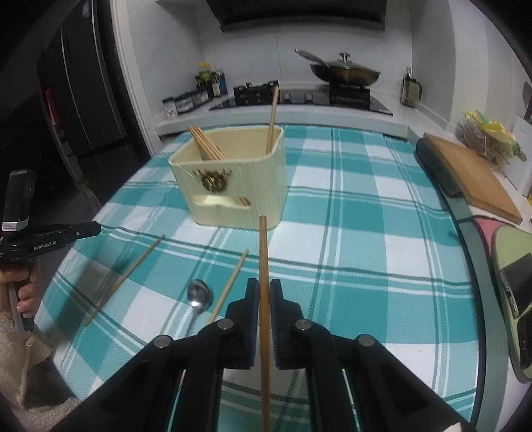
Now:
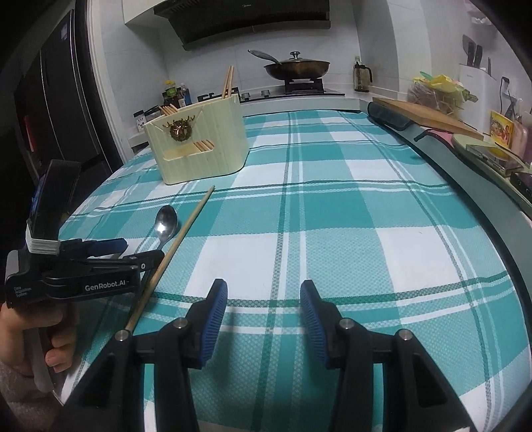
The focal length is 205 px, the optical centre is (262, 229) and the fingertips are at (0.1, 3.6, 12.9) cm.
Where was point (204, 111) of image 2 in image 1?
[243, 169]
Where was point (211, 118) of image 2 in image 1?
[250, 178]
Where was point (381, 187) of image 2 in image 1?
[409, 288]
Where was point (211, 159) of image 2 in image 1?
[246, 214]
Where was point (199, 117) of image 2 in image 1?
[237, 173]
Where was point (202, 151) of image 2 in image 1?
[237, 206]
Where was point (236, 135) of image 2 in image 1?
[275, 189]
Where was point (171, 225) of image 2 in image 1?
[204, 302]
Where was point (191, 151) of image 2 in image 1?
[224, 203]
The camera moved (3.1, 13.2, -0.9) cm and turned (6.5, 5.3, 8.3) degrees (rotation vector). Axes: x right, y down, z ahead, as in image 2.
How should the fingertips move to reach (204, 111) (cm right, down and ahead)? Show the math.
Match in image 1: (243, 169)
Lens distortion: too large to triangulate
Depth ≈ 25.6 cm
Right of the camera ≈ -8.6 cm
Down from the camera ≈ -17.4 cm
From the fingertips = (right, down, depth) − fingertips = (-8.6, -17.4, 25.6) − (0.1, 3.6, 12.9) = (-8.7, -21.0, 12.7) cm
Between the fingers? no
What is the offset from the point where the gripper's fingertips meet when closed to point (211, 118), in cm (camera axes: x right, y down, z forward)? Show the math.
Match in image 1: (250, 178)
Lens distortion: too large to triangulate
Depth ≈ 26.4 cm
Right of the camera ≈ -7.6 cm
Down from the camera ≈ -16.4 cm
From the fingertips = (right, down, depth) − fingertips = (-7.6, -16.4, 26.4) − (0.1, 3.6, 12.9) = (-7.7, -20.0, 13.5) cm
Between the fingers? no
